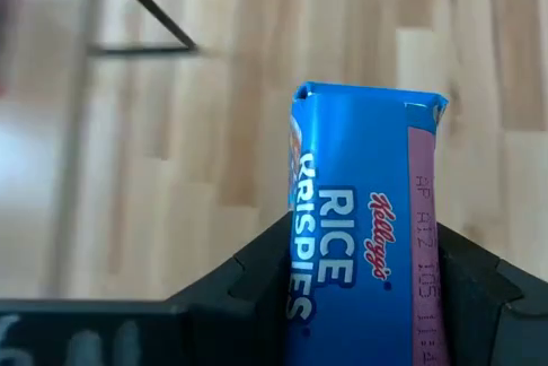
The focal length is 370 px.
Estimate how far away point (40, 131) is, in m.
0.22
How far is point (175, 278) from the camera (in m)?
0.34
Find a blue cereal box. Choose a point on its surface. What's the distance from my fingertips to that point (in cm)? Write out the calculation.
Where the fingertips would meet: at (359, 229), depth ≈ 11.0 cm
Blue cereal box: at (364, 285), depth ≈ 7.2 cm
Forward = object depth - fingertip depth = 7.2 - 11.0 = -3.8 cm
Right of the fingertips ≈ -0.2 cm
Down from the fingertips ≈ 0.5 cm
Total distance = √(forward² + right² + down²) = √((-3.8)² + (-0.2)² + 0.5²) = 3.8 cm
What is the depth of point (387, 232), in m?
0.08
